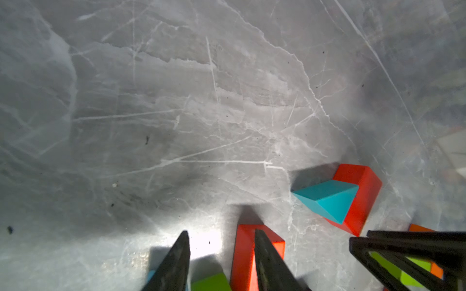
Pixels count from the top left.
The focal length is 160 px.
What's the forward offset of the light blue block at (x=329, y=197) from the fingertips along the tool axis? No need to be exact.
5 centimeters.

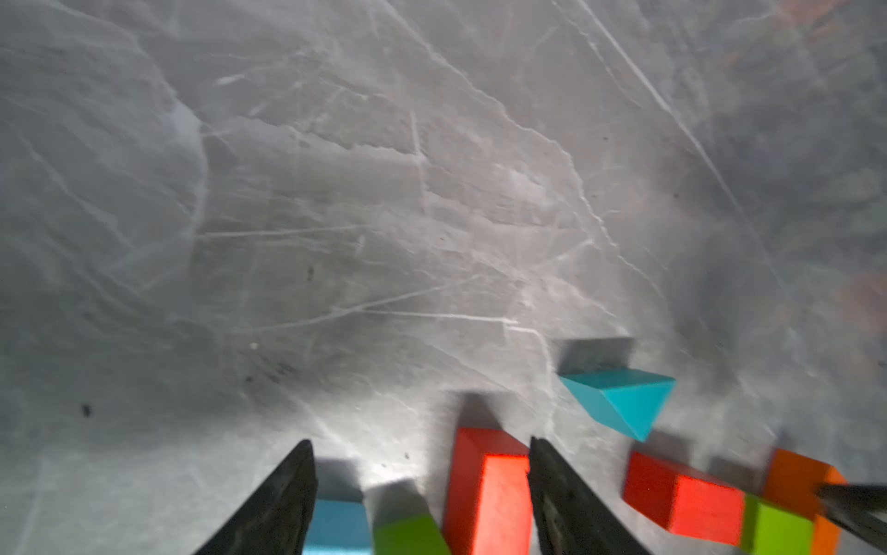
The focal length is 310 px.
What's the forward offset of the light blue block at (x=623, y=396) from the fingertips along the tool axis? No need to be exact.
5 centimeters.

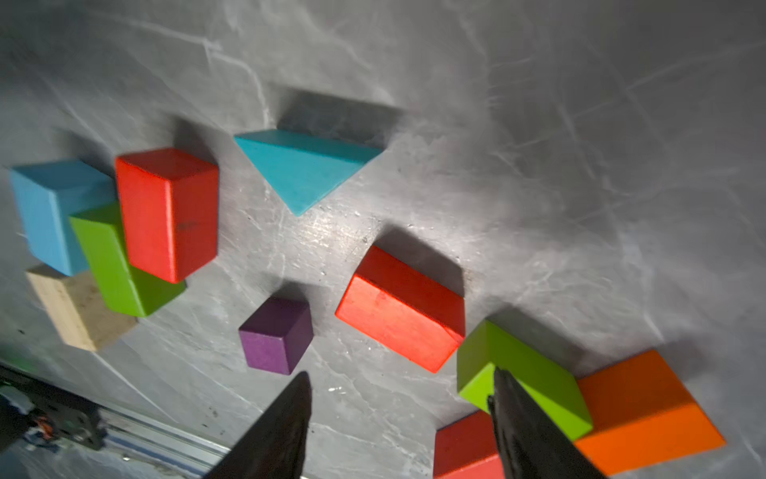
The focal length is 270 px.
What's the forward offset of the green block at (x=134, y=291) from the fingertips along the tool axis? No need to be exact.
7 centimeters.

